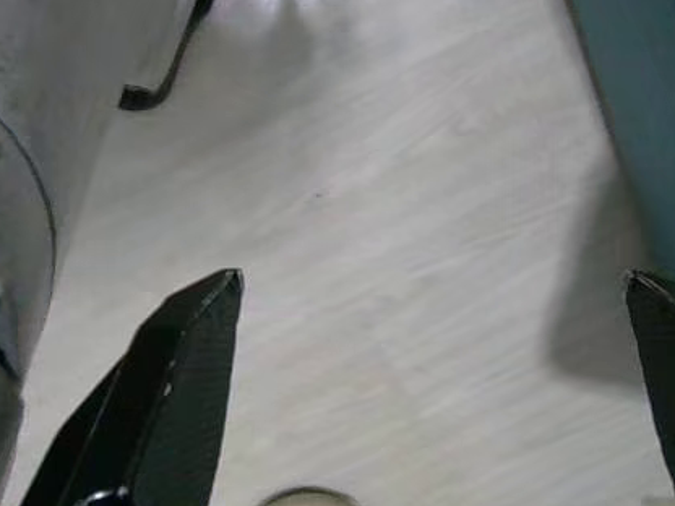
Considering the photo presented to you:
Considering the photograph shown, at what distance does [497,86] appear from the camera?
23.26 inches

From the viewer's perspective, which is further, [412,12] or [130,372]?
[412,12]

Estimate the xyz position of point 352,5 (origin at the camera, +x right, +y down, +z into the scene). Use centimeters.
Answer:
(1.3, -21.3, 55.6)

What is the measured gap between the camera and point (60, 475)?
71 mm

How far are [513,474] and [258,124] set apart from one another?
0.52 meters

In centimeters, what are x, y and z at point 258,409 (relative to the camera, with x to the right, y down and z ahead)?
(-8.3, 16.6, 72.8)

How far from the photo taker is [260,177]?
24.71 inches

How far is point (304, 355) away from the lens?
70.9 cm

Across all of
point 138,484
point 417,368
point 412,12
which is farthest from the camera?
point 417,368

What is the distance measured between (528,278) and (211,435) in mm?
624

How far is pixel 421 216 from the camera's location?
0.65 meters

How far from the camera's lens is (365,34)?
0.57m

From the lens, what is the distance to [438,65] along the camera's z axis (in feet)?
1.91

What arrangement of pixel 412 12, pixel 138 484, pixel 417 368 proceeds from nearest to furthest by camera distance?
pixel 138 484 → pixel 412 12 → pixel 417 368

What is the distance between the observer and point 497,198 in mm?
642

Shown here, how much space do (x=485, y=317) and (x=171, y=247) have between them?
33.1cm

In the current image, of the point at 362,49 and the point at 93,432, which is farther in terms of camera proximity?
the point at 362,49

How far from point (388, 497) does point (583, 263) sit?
0.36 meters

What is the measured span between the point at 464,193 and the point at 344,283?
0.511ft

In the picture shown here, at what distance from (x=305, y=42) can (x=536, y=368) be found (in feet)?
1.42

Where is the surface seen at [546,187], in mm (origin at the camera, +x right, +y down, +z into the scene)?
(206, -65, 638)

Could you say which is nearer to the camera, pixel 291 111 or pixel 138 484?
pixel 138 484

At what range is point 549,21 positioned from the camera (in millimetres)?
564
